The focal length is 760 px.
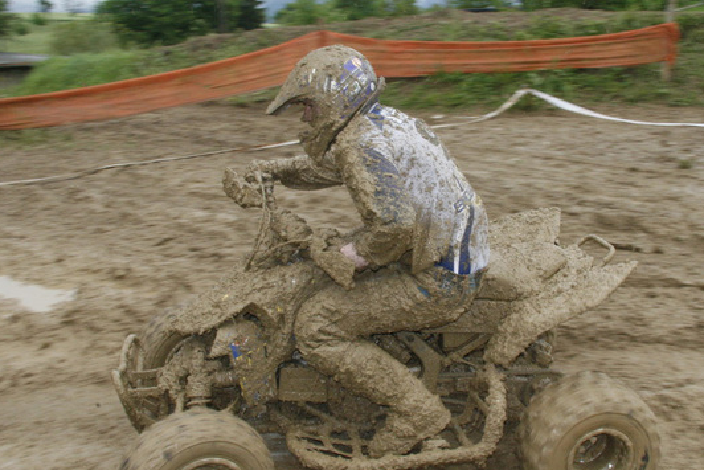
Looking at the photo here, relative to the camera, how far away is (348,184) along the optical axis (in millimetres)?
3572

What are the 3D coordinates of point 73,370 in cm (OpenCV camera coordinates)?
(-199, 96, 561)

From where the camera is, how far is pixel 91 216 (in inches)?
313

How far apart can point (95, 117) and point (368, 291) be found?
28.2 ft

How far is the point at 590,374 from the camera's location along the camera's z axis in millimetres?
3898

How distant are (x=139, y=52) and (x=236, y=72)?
4.43 metres

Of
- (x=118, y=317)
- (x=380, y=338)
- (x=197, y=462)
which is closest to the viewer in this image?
(x=197, y=462)

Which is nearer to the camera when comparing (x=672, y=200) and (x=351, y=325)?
(x=351, y=325)

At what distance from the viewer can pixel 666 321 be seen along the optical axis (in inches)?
224

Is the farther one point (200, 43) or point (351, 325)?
point (200, 43)

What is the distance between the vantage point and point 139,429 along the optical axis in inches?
165

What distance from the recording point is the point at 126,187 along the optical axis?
28.4 feet

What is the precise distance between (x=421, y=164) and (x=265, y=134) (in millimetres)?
6945

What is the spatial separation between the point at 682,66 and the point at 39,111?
9.65m

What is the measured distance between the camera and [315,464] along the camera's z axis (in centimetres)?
387

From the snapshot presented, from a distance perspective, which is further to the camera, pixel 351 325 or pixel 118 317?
pixel 118 317

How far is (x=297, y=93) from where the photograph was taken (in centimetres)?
360

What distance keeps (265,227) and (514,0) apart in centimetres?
1552

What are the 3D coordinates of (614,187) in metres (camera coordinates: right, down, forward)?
(2.69, -0.49, 7.65)

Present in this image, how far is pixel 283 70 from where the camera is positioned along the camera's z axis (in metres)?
11.9

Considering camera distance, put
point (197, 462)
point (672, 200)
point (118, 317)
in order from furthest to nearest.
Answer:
point (672, 200) → point (118, 317) → point (197, 462)

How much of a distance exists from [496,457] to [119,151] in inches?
282

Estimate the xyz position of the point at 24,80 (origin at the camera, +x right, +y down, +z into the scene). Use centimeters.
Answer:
(-689, -327, 1633)
